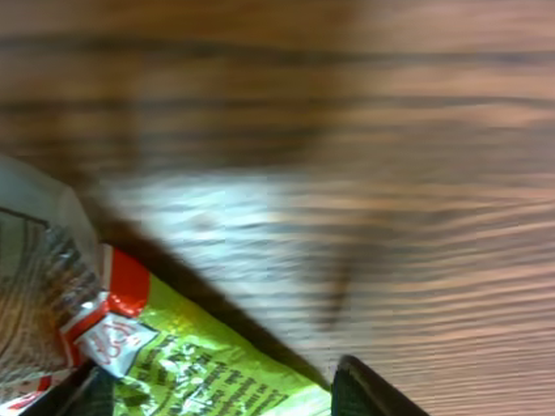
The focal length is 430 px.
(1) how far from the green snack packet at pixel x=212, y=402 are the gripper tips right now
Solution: approximately 1.5 cm
